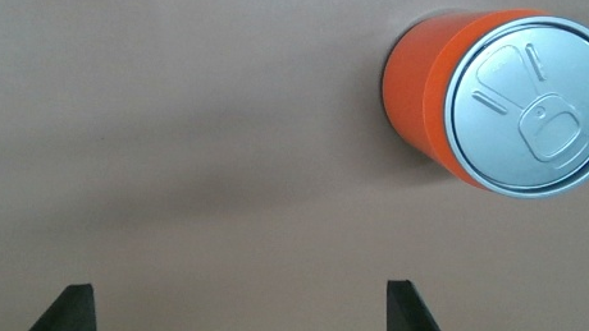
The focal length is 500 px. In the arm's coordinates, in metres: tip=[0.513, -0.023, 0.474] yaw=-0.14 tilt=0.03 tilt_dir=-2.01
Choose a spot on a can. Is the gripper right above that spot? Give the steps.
Can: at (511, 97)
Going straight down, the gripper lands at: (265, 102)
Gap right in the image ≈ 0.218 m
Gap up in the image ≈ 0.028 m
Image right, in the arm's axes = (cos(yaw), sin(yaw)) = (cos(-0.14), sin(-0.14)) = (0.990, -0.140)
Image up, in the arm's axes = (-sin(yaw), cos(yaw)) = (0.140, 0.990)
Move = gap right · image right + gap up · image up = 0.218 · (0.990, -0.140) + 0.028 · (0.140, 0.990) = (0.220, -0.003) m
New position = tip + move = (0.513, -0.023) + (0.220, -0.003) = (0.733, -0.026) m
Distance to move = √(0.220² + (-0.003)²) = 0.220 m
Lined up (within 0.02 m)? 0.220 ≥ 0.02, so no
